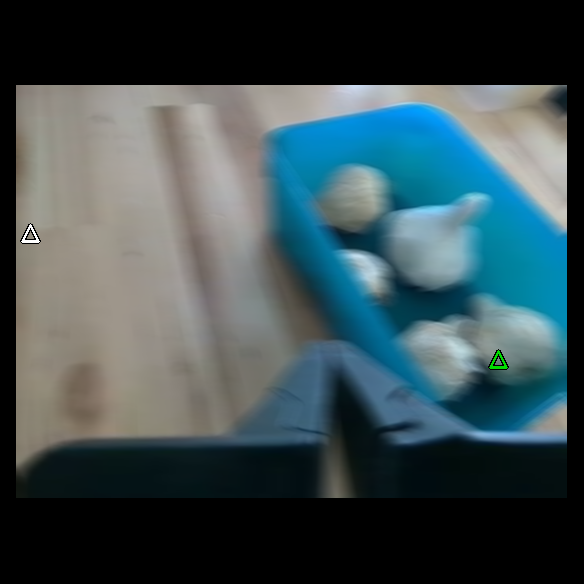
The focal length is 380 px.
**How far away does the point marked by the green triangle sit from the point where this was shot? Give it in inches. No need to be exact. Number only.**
8

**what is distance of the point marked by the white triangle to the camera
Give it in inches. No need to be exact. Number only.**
9

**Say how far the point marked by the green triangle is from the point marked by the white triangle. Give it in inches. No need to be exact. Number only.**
11

